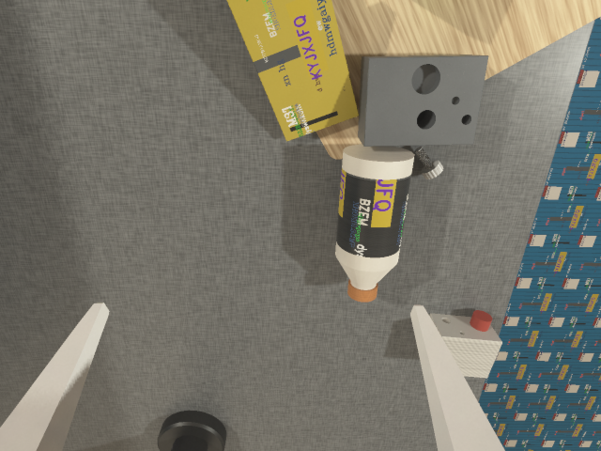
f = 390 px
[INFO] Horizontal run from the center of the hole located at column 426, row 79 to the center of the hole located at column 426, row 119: 3 cm
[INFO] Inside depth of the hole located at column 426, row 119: 3 cm
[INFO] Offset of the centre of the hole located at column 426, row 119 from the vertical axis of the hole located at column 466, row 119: 3 cm
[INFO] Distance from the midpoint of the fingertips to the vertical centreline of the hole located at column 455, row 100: 14 cm
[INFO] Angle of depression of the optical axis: 65 deg
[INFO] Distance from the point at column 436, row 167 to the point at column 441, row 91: 7 cm
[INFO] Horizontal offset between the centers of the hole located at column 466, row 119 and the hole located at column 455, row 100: 2 cm
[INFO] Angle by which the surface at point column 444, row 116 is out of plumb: 90 deg
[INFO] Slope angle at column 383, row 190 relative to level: 2 deg
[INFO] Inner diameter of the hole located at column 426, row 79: 2 cm
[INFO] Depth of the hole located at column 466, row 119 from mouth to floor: 1 cm
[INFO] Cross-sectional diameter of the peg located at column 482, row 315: 2 cm
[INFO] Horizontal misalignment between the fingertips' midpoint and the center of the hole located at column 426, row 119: 12 cm
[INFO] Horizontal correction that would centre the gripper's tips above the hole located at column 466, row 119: 15 cm
